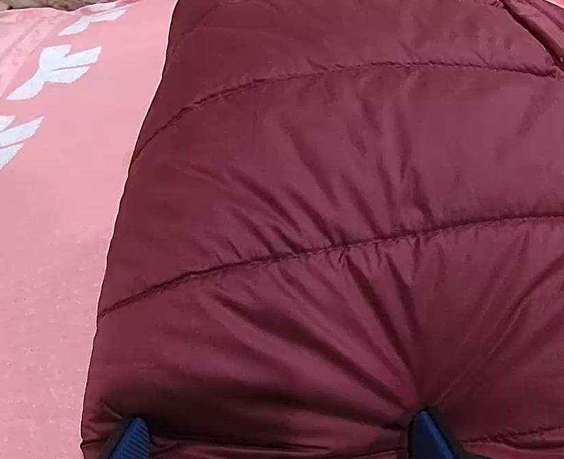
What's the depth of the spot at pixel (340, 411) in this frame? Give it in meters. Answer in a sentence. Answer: Relative to the camera, the spot at pixel (340, 411) sits at a depth of 0.098 m.
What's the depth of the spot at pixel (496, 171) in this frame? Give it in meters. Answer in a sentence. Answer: Relative to the camera, the spot at pixel (496, 171) sits at a depth of 0.105 m.
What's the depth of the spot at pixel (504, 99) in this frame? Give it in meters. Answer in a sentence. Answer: Relative to the camera, the spot at pixel (504, 99) sits at a depth of 0.115 m.
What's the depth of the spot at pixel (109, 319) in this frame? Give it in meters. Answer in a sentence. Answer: Relative to the camera, the spot at pixel (109, 319) sits at a depth of 0.116 m.
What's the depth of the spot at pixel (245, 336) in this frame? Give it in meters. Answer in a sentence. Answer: Relative to the camera, the spot at pixel (245, 336) sits at a depth of 0.102 m.
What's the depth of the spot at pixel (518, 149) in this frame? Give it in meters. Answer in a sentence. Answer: Relative to the camera, the spot at pixel (518, 149) sits at a depth of 0.107 m.
